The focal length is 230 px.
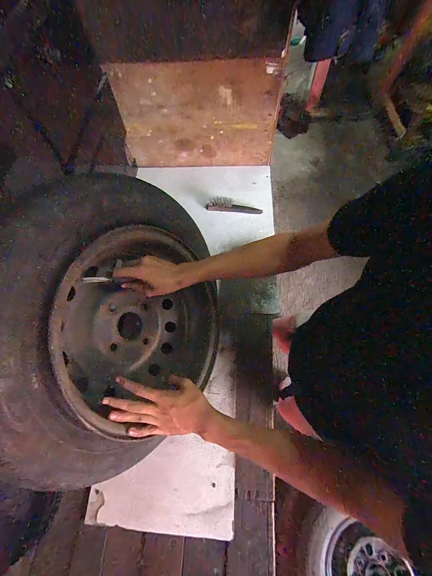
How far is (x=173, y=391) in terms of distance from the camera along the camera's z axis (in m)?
0.416

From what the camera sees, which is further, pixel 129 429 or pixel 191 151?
pixel 191 151

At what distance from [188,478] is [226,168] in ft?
3.383

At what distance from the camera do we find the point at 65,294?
1.412 ft

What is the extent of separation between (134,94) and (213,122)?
25.9cm

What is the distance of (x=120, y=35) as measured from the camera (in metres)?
0.561

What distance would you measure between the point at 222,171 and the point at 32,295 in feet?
2.664

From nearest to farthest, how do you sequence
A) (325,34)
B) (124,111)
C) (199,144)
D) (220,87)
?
(325,34) → (220,87) → (124,111) → (199,144)

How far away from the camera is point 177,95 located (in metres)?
0.728

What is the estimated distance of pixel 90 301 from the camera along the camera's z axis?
460mm

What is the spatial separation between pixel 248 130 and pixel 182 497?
1119 mm

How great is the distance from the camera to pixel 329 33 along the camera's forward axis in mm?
466

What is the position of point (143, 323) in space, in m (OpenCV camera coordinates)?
(-0.166, 0.080, 0.533)

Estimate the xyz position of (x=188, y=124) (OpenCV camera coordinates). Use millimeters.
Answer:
(-98, -577, 813)

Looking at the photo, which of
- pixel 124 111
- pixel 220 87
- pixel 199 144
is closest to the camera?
pixel 220 87

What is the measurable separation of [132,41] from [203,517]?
1169 millimetres

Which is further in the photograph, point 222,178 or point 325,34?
point 222,178

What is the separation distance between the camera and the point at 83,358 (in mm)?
445

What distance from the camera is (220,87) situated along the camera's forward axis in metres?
0.687

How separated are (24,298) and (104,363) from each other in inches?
7.28

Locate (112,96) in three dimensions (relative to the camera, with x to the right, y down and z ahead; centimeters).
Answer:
(-32.6, -60.3, 72.0)

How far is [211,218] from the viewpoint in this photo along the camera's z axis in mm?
883
